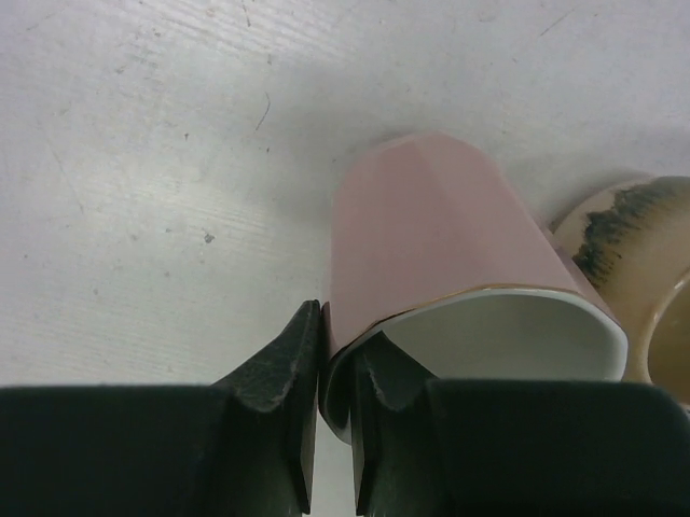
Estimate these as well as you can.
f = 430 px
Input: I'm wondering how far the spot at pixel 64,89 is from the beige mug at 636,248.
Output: 255 mm
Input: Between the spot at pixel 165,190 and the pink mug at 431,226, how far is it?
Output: 141 mm
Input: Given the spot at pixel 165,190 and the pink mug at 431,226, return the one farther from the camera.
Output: The spot at pixel 165,190
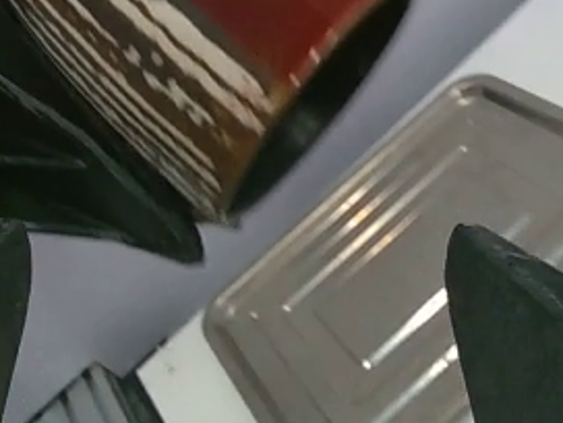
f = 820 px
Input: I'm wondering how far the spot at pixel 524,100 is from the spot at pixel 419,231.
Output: 148 mm
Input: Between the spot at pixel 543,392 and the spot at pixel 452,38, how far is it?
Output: 768 mm
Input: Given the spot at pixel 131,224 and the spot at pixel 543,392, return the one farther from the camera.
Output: The spot at pixel 131,224
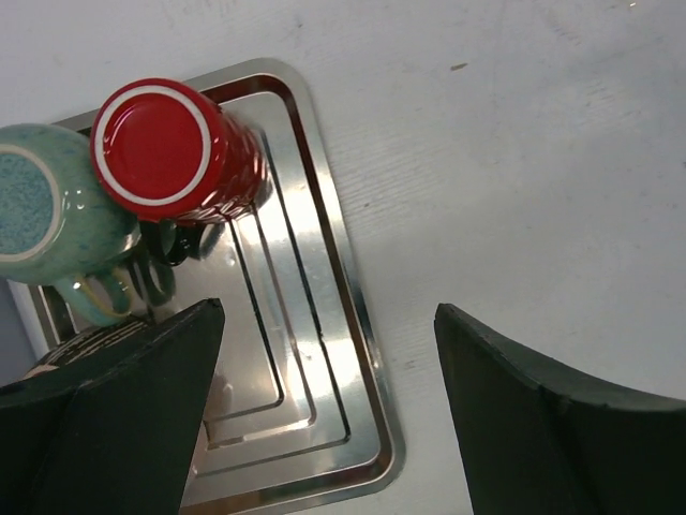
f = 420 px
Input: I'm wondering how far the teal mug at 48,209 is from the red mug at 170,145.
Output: 85 mm
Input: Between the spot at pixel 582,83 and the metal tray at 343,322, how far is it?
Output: 253 mm
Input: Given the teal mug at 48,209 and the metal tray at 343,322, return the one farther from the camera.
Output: The metal tray
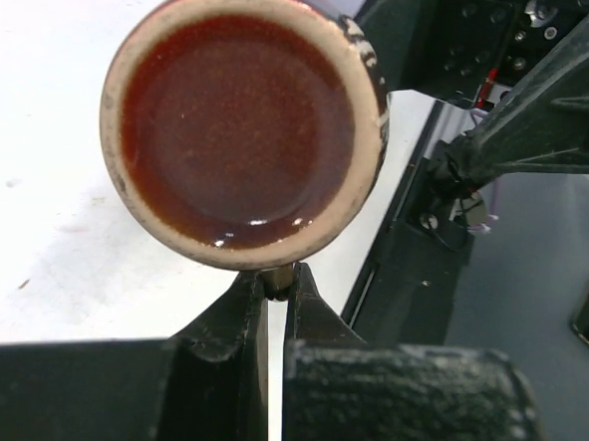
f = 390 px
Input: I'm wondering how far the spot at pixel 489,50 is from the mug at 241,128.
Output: 159 mm
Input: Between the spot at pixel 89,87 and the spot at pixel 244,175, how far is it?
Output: 569 mm
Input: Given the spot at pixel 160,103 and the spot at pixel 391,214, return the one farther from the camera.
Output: The spot at pixel 391,214
